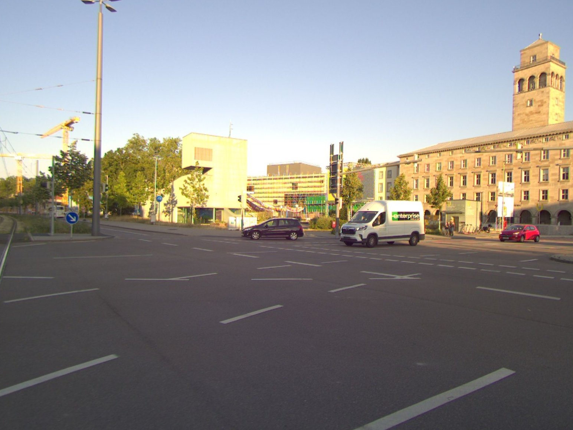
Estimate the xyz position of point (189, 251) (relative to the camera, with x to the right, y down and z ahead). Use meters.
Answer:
(-3.91, 1.42, 14.52)

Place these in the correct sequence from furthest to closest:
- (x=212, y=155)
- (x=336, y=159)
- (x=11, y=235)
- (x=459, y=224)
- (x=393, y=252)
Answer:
(x=212, y=155)
(x=459, y=224)
(x=336, y=159)
(x=11, y=235)
(x=393, y=252)

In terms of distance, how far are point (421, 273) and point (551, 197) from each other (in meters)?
85.8

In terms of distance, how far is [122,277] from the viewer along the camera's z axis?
27.1 ft

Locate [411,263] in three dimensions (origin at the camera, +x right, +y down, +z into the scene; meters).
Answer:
(4.37, 1.64, 12.99)

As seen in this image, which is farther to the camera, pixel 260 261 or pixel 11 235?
pixel 11 235

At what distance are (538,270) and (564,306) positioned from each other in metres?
5.91

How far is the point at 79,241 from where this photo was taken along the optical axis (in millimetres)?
16892

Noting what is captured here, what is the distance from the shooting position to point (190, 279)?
8402 mm

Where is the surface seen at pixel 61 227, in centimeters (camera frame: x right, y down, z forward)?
(-1542, 85, 2443)

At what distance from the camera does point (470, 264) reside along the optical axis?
42.5 ft

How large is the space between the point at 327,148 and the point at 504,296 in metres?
25.7

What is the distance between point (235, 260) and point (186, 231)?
65.9ft

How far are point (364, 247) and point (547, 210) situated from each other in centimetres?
7820

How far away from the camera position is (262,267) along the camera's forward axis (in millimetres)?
10745

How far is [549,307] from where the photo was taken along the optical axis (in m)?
6.81

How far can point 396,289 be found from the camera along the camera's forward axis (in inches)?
312

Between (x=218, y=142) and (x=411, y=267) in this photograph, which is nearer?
(x=411, y=267)

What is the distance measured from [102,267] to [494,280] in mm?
10337

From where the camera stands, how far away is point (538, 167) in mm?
81052

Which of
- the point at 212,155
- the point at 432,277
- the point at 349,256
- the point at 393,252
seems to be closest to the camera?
the point at 432,277

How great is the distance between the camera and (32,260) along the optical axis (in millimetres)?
10383

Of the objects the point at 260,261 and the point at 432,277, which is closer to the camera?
the point at 432,277
